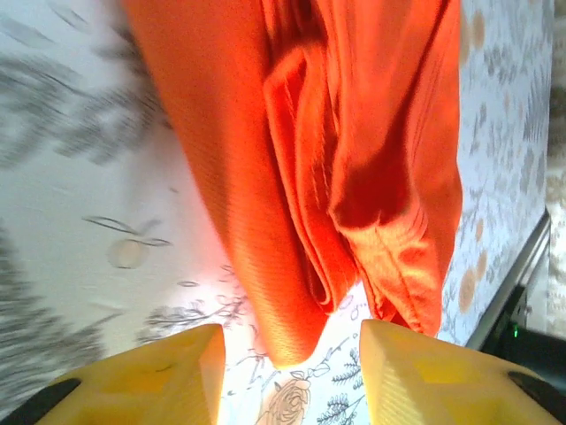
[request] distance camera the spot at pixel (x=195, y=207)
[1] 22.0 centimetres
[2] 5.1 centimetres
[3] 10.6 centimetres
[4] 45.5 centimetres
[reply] 3
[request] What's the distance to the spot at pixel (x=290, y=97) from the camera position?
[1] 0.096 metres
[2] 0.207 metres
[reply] 1
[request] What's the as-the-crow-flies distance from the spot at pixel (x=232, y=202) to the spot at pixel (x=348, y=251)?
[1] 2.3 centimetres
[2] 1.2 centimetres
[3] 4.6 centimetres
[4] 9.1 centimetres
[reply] 3
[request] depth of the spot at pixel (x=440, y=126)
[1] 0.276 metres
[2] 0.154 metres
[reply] 2
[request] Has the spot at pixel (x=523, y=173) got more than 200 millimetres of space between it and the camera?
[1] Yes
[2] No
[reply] 1
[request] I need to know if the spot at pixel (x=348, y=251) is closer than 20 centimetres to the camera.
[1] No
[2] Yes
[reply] 2
